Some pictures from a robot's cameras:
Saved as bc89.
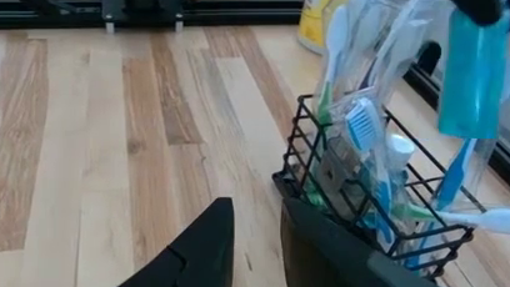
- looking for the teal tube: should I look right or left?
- Right.
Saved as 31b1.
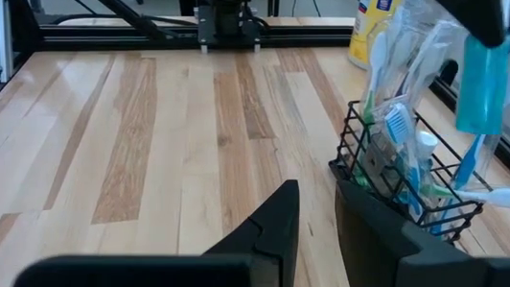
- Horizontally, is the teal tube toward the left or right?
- Right.
